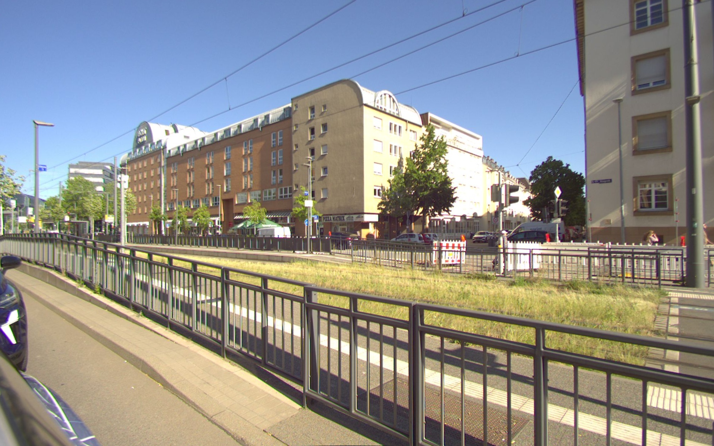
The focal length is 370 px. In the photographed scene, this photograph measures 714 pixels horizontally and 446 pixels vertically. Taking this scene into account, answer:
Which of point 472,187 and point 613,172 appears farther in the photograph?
point 472,187

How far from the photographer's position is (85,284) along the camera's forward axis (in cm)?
771

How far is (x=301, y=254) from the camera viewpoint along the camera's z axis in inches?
798

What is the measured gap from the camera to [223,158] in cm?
6534

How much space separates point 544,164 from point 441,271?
49447mm

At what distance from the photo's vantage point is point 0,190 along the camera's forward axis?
885 inches

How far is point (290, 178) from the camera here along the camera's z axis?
52.9 meters

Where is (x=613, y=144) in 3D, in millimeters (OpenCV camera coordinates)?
(14376, -4097, 20339)

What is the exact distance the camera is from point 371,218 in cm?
4398

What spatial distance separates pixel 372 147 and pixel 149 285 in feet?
127

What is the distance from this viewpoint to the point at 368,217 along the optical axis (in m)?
43.6

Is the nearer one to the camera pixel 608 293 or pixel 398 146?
pixel 608 293

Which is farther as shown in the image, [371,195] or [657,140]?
[371,195]

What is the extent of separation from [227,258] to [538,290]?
54.1 ft

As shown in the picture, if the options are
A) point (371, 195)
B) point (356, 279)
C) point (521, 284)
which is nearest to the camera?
point (521, 284)

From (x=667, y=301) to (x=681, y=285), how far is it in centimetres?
308

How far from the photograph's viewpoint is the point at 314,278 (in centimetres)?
1139

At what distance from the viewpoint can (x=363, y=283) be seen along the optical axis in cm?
1047

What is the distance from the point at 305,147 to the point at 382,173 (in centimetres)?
1148

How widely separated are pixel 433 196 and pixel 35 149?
36590 millimetres

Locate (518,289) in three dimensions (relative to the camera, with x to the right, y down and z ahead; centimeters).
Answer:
(411, 161, 909)

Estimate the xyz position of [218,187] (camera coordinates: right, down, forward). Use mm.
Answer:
(-23681, -6040, 66302)

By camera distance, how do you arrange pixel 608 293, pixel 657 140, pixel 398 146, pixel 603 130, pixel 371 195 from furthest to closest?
pixel 398 146, pixel 371 195, pixel 603 130, pixel 657 140, pixel 608 293
